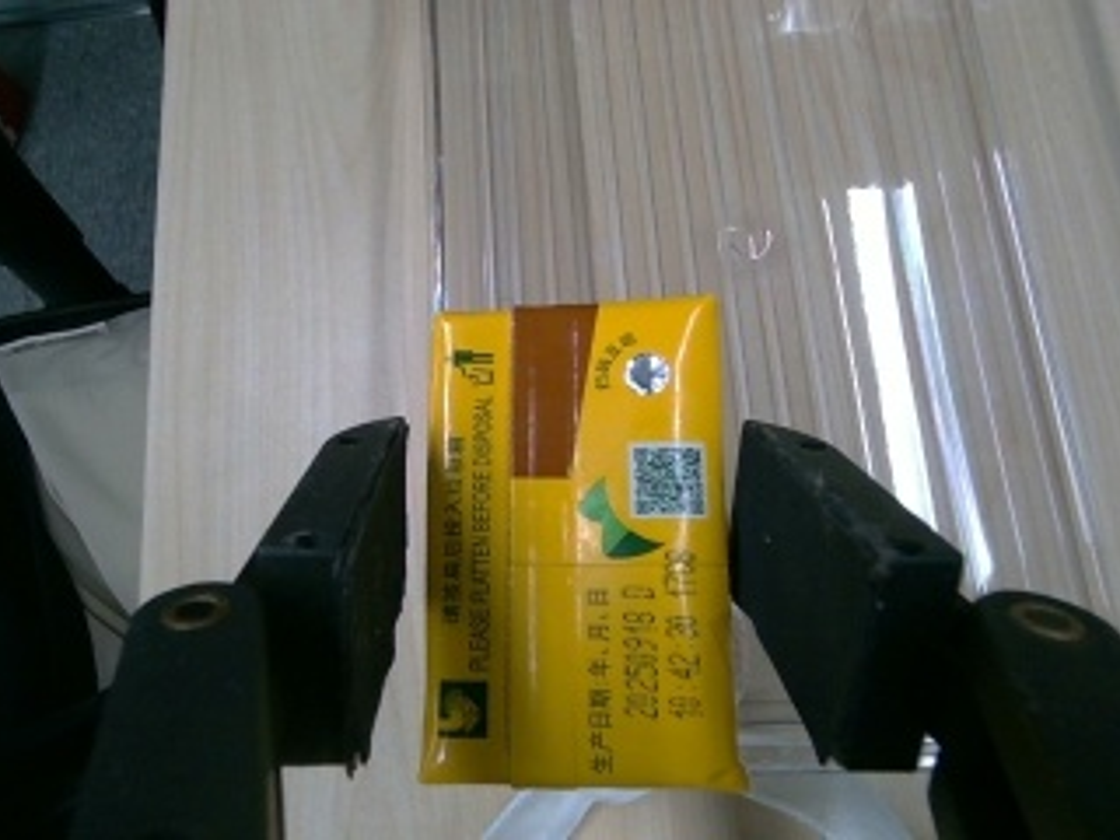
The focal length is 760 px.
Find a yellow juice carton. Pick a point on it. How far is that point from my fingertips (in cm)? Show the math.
Where the fingertips would meet: pixel (556, 464), depth ≈ 11.2 cm
Yellow juice carton: pixel (575, 540), depth ≈ 8.2 cm
Ahead = object depth − fingertip depth = 8.2 − 11.2 = -3.0 cm
Right of the fingertips ≈ 0.0 cm
Down from the fingertips ≈ 0.6 cm
Distance = √(ahead² + right² + down²) = √((-3.0)² + 0.0² + 0.6²) = 3.1 cm
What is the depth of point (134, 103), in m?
1.074
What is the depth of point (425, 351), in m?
0.230
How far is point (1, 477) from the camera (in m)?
0.325
